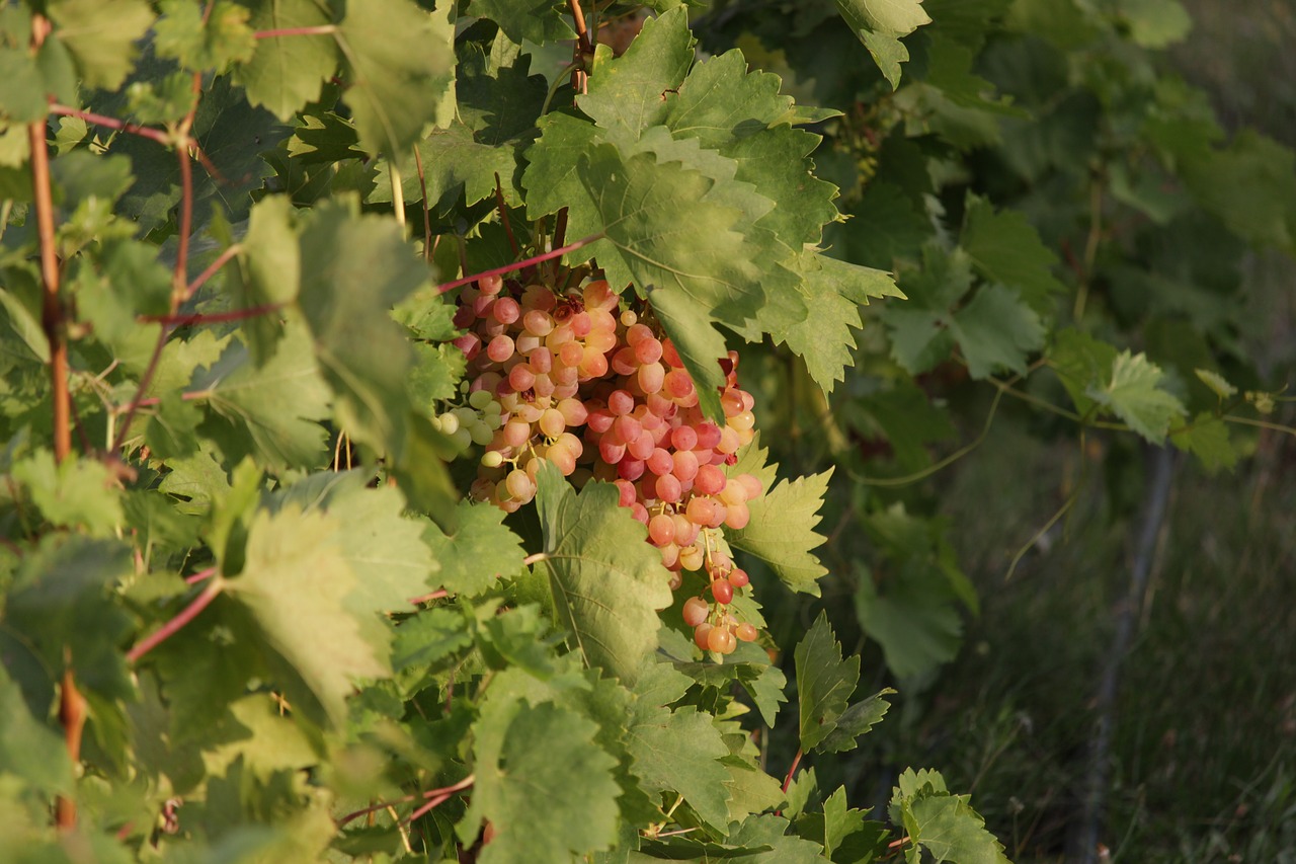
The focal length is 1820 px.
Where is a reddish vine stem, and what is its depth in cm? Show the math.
Pixel: (60, 391)
Edge pixels: (41, 21), (73, 826)
Size in the image = √((73 − 41)² + (826 − 21)²) = 806 px
Real size ≈ 36.5 cm
Depth = focal length × real size / size in the image = 1820 × 36.5 / 806 = 82.4 cm
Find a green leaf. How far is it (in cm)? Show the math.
Pixel: (361, 317)
Edge pixels: (343, 206), (380, 452)
Size in the image = √((380 − 343)² + (452 − 206)²) = 249 px
Real size ≈ 10.6 cm
Depth = focal length × real size / size in the image = 1820 × 10.6 / 249 = 77.5 cm
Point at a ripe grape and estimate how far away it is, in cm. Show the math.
Pixel: (605, 423)
Edge pixels: (466, 288), (755, 631)
Size in the image = √((755 − 466)² + (631 − 288)²) = 449 px
Real size ≈ 26.8 cm
Depth = focal length × real size / size in the image = 1820 × 26.8 / 449 = 108.6 cm
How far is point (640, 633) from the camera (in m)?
1.03
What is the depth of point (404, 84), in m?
0.89
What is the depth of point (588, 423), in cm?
109.6
